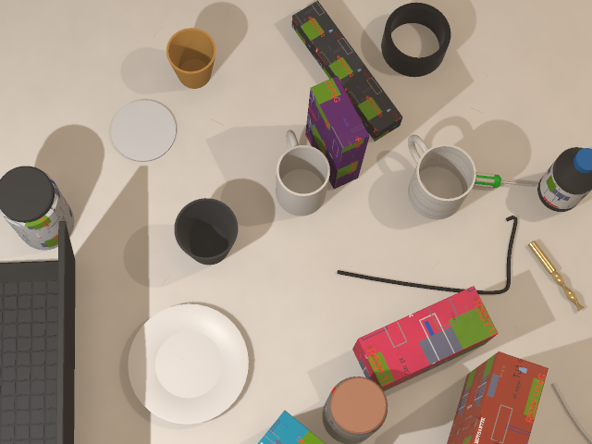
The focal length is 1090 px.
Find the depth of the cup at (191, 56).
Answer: 5.1 feet.
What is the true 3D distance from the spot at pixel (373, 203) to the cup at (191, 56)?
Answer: 1.1 feet.
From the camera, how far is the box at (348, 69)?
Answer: 5.0 feet.
